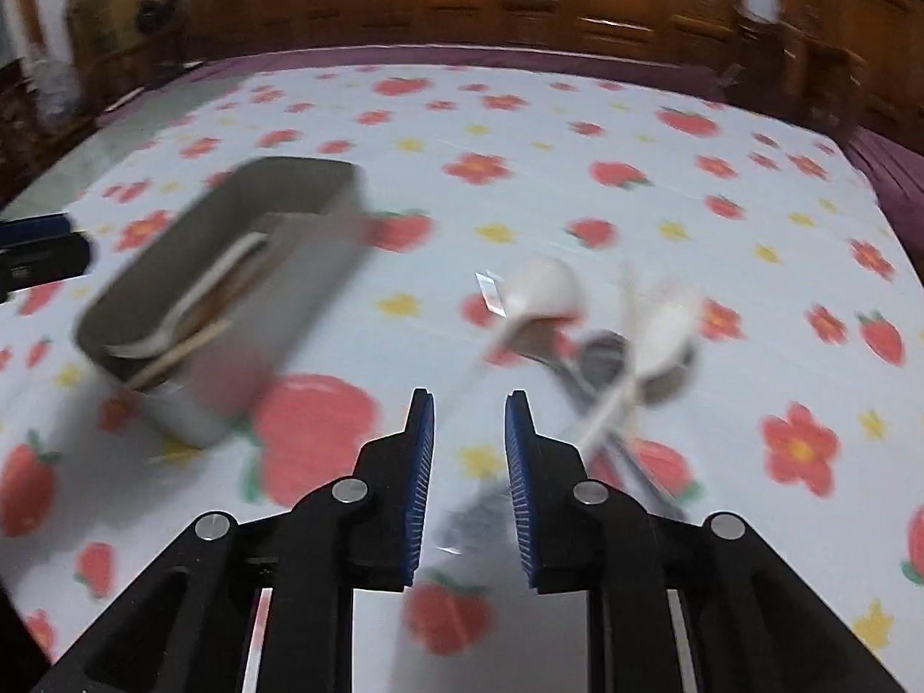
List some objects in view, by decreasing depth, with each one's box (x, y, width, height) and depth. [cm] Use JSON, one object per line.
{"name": "white plastic spoon", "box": [106, 215, 171, 145], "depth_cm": 26.1}
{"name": "white plastic spoon", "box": [440, 256, 143, 158], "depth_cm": 25.0}
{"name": "wooden chopstick", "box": [124, 319, 105, 72], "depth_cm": 24.1}
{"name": "white plastic spoon", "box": [572, 281, 132, 181], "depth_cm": 22.1}
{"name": "gray metal box", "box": [76, 156, 291, 291], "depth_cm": 18.5}

